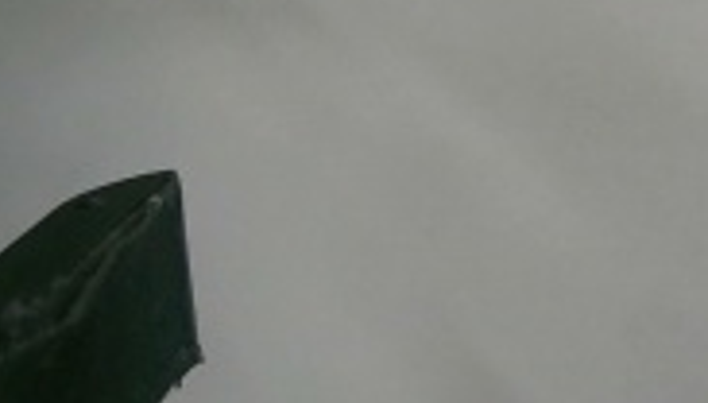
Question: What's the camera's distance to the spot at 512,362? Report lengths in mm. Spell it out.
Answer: one hundred ninety-three millimetres

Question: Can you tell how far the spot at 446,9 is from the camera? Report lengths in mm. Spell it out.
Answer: two hundred fifty-four millimetres

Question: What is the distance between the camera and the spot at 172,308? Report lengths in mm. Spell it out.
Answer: ninety-three millimetres

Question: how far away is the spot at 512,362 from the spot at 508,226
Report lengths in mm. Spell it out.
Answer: thirty-six millimetres

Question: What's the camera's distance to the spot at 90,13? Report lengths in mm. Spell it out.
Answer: two hundred seventy-five millimetres

